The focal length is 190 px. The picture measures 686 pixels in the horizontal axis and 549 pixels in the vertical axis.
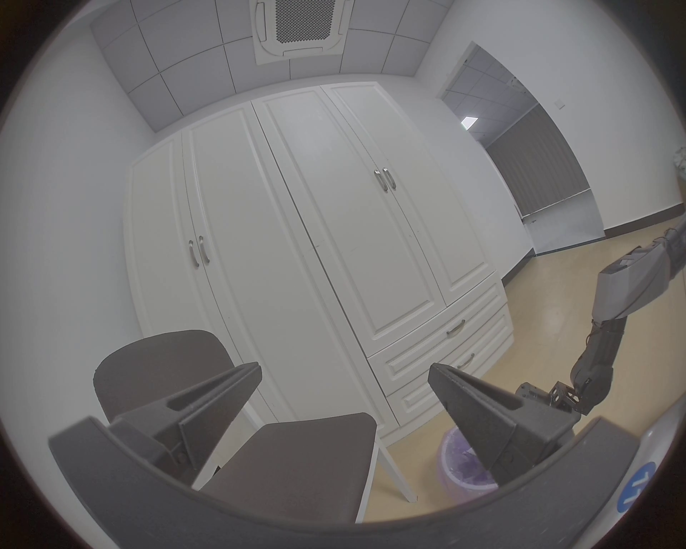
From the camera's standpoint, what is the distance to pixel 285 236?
2.090 ft

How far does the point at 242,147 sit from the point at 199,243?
18.04 inches

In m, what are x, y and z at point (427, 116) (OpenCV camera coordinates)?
(0.980, -1.845, 1.620)

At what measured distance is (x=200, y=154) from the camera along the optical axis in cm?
61.3

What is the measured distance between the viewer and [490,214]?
1.548m

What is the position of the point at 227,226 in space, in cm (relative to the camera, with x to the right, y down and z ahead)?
(-42.6, -18.0, 60.5)

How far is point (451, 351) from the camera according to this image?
689 mm

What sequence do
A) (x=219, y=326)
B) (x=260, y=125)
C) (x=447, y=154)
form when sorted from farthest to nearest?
1. (x=447, y=154)
2. (x=260, y=125)
3. (x=219, y=326)

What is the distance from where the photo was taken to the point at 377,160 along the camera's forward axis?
0.744m

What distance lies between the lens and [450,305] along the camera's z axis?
71.6 cm

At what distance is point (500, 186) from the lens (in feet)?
5.473

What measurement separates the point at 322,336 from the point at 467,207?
0.914 metres

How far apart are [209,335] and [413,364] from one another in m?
0.726

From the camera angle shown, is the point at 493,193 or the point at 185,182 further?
the point at 493,193

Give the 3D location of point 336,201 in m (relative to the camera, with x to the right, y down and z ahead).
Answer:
(-0.026, -0.285, 0.685)

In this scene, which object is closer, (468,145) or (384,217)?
(384,217)

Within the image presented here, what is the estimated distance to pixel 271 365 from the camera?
1.896 ft

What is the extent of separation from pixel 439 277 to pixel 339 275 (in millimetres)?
422

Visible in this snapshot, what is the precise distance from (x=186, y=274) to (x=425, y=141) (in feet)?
4.164

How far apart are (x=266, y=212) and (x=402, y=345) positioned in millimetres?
710

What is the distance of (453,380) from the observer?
67 mm

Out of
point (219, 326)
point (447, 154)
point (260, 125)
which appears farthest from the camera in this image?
point (447, 154)

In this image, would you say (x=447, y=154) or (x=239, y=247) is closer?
(x=239, y=247)
